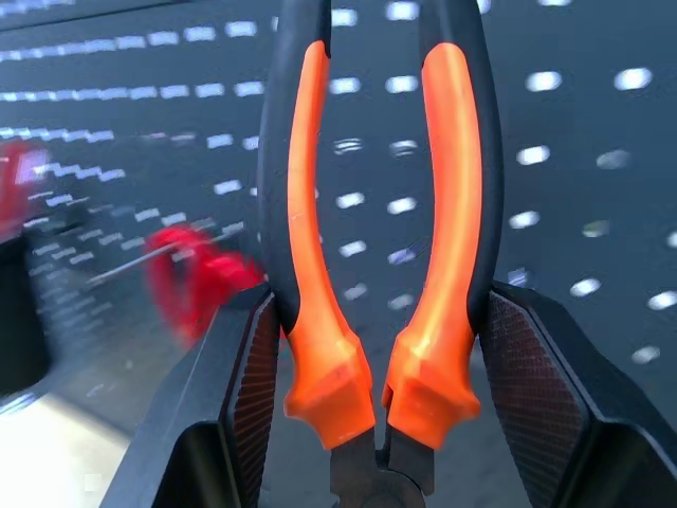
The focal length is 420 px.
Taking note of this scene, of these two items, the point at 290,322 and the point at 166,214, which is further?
the point at 166,214

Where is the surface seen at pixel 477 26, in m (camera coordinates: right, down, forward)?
(0.029, -0.046, 0.084)

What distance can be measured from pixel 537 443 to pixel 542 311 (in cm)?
2.3

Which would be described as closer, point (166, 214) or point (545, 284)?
point (545, 284)

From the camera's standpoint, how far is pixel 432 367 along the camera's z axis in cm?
8.2

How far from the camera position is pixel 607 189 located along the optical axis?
0.13m

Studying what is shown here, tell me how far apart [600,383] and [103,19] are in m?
0.23

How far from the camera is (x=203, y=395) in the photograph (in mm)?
62

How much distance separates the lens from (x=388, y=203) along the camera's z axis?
0.16 m

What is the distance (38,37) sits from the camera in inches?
8.62

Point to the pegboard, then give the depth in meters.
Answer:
(592,159), 0.128 meters

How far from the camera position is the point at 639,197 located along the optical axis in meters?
0.13

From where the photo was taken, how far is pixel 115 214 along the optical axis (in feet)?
0.79

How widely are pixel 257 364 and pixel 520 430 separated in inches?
1.96

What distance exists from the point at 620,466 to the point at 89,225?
280 mm

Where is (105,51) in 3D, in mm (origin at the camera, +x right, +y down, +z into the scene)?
(-110, -98, 199)

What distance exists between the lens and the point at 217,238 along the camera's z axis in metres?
0.21

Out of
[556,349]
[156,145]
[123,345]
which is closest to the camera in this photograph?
[556,349]

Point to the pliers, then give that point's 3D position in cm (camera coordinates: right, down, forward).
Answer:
(452, 233), at (2.4, -0.4, 8.5)
